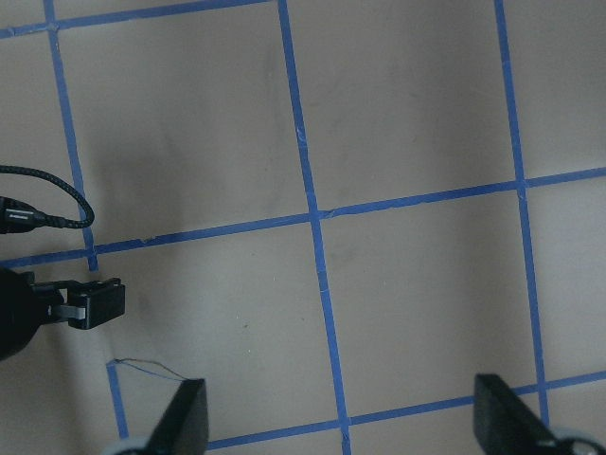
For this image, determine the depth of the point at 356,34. That's 0.477 m.
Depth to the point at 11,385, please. Estimated at 0.483 m.
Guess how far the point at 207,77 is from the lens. I'd say 0.471 m.
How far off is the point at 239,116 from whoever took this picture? Close to 0.476 m.
